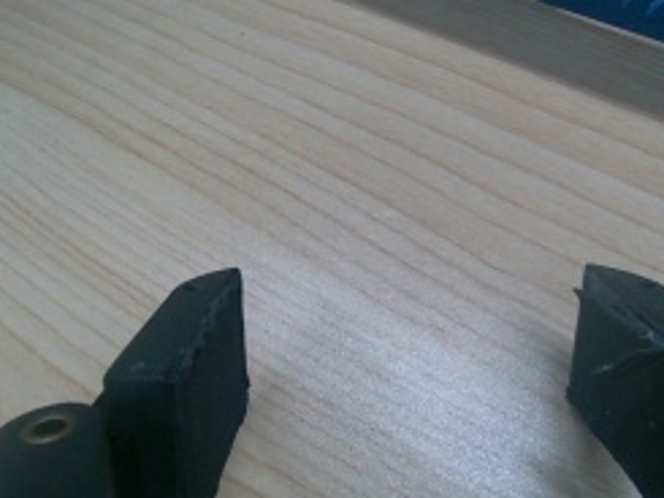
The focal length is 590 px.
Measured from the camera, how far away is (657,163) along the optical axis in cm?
12.9

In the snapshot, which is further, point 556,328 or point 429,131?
point 429,131

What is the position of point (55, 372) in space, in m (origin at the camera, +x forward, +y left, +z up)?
(0.119, 0.055, -0.025)

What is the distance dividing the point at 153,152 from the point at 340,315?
2.62 inches

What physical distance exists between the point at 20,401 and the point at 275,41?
0.11 meters

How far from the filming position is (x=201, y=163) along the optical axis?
0.477 ft

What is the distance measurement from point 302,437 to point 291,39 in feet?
0.37

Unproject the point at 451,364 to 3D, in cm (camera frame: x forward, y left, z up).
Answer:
(11.0, -2.3, -2.2)

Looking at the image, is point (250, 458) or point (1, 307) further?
point (1, 307)

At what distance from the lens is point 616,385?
3.05 inches

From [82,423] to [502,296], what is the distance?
80 mm

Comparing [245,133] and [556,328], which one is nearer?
[556,328]

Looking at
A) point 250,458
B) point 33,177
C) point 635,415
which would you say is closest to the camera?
point 635,415

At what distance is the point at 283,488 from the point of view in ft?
0.33

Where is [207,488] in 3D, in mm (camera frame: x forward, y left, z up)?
(76, 16, -31)

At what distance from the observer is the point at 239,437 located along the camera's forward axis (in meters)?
0.11

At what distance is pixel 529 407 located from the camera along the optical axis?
0.10m

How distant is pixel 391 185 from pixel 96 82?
9.0cm

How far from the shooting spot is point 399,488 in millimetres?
99

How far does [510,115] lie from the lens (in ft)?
0.47

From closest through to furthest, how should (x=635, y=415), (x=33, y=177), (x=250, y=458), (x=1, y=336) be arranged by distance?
(x=635, y=415) < (x=250, y=458) < (x=1, y=336) < (x=33, y=177)

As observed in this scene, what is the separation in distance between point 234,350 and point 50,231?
74 millimetres

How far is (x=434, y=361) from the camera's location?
110 millimetres
